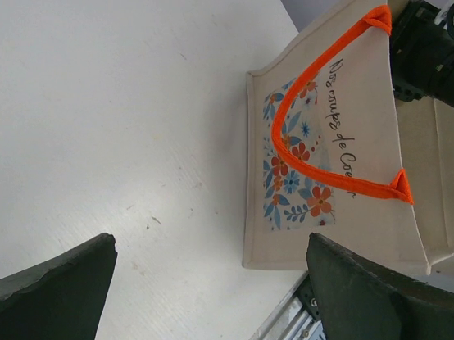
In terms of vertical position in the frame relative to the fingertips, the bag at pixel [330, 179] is further up.
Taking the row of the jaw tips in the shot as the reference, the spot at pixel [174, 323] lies below it.
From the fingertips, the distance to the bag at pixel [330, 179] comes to 24.3 centimeters.
